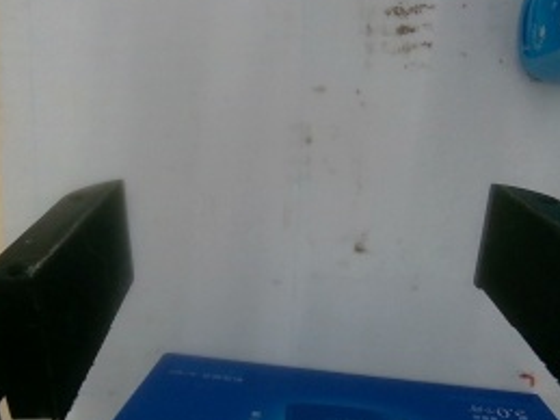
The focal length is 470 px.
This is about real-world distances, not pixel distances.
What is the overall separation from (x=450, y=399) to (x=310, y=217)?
0.140 metres

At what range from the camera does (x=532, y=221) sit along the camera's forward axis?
88 mm

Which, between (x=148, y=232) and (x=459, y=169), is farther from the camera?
(x=148, y=232)

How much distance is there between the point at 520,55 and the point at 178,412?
10.96 inches

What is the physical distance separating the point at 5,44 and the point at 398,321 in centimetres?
31.6

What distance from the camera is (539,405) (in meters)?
0.295

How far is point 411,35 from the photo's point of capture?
279 mm

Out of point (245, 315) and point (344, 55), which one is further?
point (245, 315)

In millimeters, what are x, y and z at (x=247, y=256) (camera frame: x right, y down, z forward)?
(-22, 30, 309)

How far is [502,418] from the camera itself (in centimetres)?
27.8

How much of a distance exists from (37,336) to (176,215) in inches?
9.53

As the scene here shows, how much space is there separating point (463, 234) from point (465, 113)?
74 mm

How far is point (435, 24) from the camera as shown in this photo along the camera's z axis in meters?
0.277

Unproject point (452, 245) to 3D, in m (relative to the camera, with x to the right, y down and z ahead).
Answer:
(0.107, 0.022, 0.298)

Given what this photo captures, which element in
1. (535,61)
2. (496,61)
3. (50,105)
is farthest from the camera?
(50,105)

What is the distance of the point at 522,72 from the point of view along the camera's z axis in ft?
0.913

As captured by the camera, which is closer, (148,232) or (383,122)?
(383,122)

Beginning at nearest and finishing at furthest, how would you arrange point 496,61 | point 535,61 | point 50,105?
point 535,61
point 496,61
point 50,105

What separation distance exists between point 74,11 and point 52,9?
1.5cm

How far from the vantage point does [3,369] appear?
7.0cm

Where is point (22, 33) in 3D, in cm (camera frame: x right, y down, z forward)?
(-17.0, -11.6, 29.6)

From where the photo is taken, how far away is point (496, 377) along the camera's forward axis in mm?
310

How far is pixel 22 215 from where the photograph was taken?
0.316 meters
